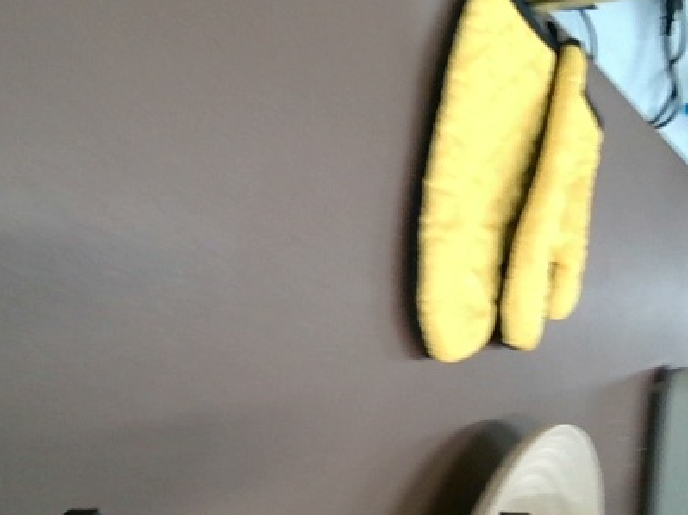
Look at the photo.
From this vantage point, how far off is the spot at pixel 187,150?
260 millimeters.

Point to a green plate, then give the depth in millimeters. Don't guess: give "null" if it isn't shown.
null

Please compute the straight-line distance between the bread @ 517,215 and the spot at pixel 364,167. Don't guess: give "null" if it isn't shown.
null

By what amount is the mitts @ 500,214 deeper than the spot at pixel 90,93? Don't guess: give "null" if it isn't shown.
213 millimeters.

